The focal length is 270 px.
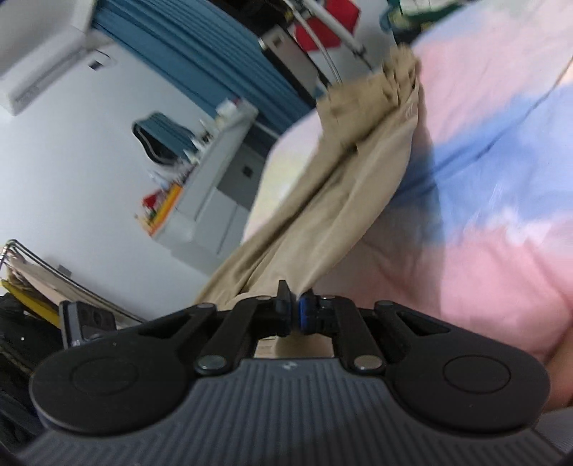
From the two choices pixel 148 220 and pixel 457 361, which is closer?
pixel 457 361

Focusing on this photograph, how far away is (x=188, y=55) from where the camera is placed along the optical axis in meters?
1.734

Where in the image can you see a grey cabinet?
(222, 179)

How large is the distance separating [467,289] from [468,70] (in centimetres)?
39.2

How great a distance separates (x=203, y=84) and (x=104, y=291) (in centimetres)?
179.6

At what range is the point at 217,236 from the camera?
145.8cm

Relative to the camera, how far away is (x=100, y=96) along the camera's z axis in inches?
58.30

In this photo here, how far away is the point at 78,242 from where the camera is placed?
1200 millimetres

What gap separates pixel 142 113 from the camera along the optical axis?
1.746m

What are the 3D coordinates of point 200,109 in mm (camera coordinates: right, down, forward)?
(-844, -1068, 2198)

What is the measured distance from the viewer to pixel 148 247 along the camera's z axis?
5.036ft

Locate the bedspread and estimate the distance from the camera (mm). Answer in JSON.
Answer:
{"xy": [483, 233], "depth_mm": 225}

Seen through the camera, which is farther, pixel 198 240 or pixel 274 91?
pixel 274 91

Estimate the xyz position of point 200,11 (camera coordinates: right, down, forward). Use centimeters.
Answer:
(-66.7, -157.1, 140.3)

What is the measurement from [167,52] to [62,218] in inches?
62.03

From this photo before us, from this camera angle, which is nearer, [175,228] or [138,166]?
[175,228]

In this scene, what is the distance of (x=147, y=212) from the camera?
1496 mm

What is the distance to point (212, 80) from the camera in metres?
1.935

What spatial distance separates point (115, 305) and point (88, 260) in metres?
0.314
